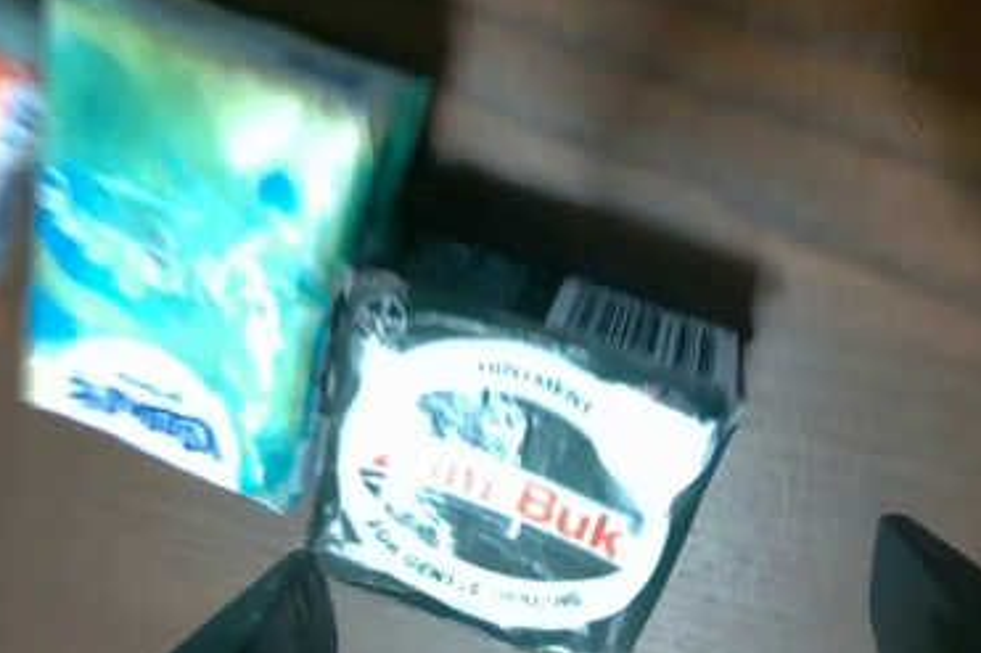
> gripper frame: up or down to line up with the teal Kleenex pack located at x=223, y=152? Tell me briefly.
Shift up.
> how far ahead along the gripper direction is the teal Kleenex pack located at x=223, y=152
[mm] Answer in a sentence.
The teal Kleenex pack located at x=223, y=152 lies ahead of the gripper tips, along the gripper axis, by 42 millimetres.
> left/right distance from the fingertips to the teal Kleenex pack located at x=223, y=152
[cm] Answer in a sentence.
For the fingers to line up with the teal Kleenex pack located at x=223, y=152, the hand should shift 4.8 centimetres left.
